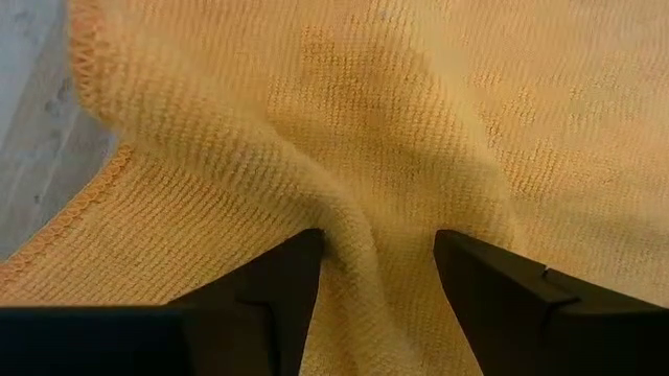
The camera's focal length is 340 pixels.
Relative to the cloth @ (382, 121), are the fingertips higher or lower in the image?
The fingertips are lower in the image.
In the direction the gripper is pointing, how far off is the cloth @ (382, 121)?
Moving straight along its axis, the tool tip reaches the level of the cloth @ (382, 121) after 0.013 meters.
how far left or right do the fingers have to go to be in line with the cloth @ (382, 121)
Laterally, the cloth @ (382, 121) lies away from the gripper tips by 0.004 meters to the right.
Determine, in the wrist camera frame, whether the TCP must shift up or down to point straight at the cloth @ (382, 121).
In the camera picture, the jaws need to travel toward the cloth @ (382, 121) by going up.
